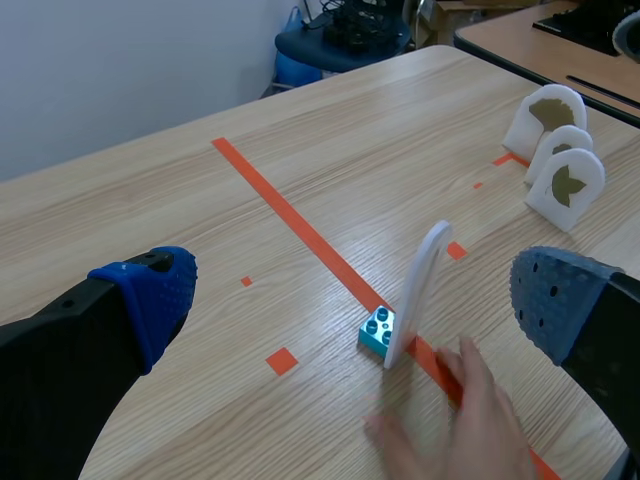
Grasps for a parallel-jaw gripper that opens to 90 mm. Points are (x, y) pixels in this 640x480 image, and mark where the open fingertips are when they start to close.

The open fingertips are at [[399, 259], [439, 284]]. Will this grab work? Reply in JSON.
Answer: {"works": true}

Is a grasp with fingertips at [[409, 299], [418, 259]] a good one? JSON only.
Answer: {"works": false, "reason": "finger_hits_object"}

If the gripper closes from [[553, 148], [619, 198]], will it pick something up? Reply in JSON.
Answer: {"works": false, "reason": "slips"}

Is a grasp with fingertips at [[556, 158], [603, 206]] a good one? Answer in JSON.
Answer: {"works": false, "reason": "slips"}

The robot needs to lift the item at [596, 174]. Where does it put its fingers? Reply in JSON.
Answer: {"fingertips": [[542, 157], [603, 197]]}

